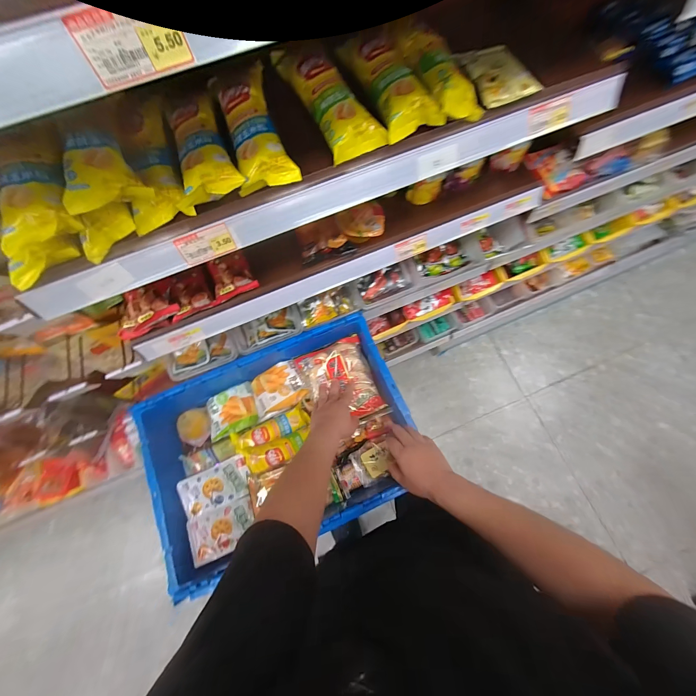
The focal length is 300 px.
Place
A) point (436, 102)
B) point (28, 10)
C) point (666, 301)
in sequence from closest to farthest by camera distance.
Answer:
point (28, 10) < point (436, 102) < point (666, 301)

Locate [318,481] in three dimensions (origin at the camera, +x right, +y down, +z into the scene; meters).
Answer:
(-0.046, 0.206, 0.461)

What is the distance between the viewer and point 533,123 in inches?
17.62

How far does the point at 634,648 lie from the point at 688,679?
0.096 feet

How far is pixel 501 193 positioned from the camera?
2.199ft

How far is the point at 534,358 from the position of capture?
4.647ft

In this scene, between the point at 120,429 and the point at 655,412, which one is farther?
the point at 655,412

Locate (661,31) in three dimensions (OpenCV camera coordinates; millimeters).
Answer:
(577, -582, 550)

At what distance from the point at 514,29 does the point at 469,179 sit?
295 mm

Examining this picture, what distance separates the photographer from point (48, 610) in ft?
4.108

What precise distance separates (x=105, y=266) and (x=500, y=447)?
146.5 cm

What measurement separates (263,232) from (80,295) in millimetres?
246

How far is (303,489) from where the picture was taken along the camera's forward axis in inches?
17.19

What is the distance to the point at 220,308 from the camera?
1.877ft

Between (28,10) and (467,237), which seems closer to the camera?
(28,10)

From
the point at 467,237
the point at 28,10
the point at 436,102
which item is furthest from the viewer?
the point at 467,237

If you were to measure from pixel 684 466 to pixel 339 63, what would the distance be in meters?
1.821

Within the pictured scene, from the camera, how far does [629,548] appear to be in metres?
1.178

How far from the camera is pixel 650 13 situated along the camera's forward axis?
551mm

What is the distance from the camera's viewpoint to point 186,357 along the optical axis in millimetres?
705

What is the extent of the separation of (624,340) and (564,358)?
25.7 centimetres

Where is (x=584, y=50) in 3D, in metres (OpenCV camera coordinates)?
(0.422, -0.530, 0.533)
